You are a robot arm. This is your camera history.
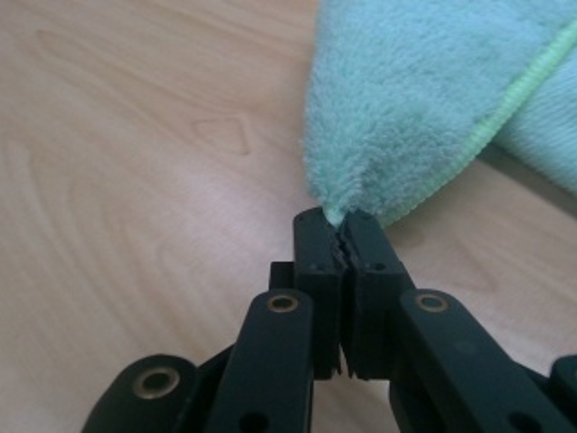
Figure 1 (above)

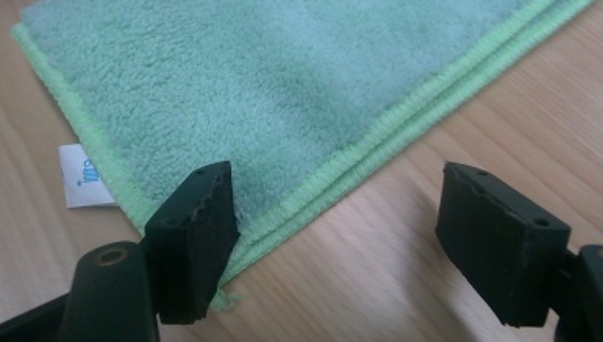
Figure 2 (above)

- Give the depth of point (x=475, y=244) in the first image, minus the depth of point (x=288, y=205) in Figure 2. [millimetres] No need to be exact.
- 33 millimetres
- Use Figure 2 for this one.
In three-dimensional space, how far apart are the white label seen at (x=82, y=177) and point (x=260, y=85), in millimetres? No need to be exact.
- 65 millimetres
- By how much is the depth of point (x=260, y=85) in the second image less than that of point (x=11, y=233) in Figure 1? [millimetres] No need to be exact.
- 47 millimetres
